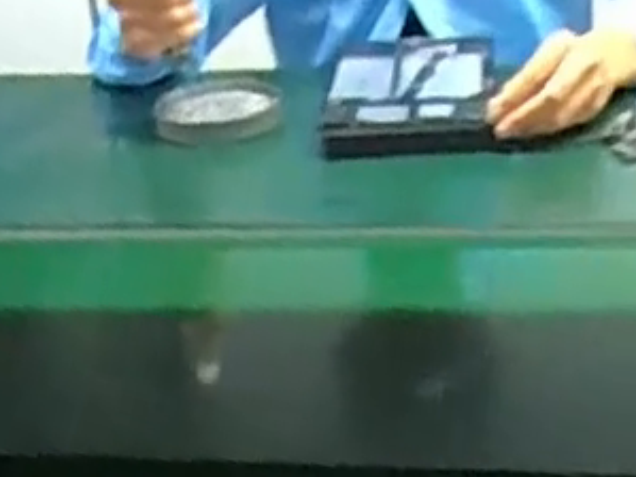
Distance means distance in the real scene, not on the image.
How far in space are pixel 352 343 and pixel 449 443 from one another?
0.176 meters

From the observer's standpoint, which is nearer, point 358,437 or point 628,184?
point 628,184

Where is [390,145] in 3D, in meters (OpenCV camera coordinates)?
(0.059, -0.075, 1.033)

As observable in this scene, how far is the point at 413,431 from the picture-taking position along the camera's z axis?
1.391 m

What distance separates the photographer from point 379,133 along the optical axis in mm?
1038

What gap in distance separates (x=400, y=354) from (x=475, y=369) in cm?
8.8

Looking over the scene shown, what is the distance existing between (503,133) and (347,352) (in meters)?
0.400

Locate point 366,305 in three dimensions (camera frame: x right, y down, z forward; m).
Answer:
(0.051, 0.070, 1.331)

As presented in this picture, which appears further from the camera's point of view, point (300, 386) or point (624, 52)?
point (300, 386)

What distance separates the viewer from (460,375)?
1.389m

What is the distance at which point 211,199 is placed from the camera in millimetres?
1264

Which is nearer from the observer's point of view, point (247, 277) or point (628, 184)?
point (628, 184)

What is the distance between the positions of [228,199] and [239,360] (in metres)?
0.163

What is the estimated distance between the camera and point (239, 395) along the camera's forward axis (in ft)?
4.258

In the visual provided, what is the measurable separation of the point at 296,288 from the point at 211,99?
23.8 centimetres

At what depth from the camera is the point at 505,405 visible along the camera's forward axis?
4.623 feet

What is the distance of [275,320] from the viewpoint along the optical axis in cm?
128.1

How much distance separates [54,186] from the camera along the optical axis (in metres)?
1.350

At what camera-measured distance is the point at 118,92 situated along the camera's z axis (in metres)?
1.270

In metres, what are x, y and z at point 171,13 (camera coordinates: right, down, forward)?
(-0.126, -0.192, 1.082)

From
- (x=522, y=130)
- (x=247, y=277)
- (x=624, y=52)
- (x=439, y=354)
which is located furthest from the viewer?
(x=439, y=354)

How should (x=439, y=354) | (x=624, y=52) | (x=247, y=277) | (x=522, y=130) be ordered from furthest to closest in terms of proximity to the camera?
(x=439, y=354), (x=247, y=277), (x=624, y=52), (x=522, y=130)

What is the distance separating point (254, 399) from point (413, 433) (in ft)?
0.649
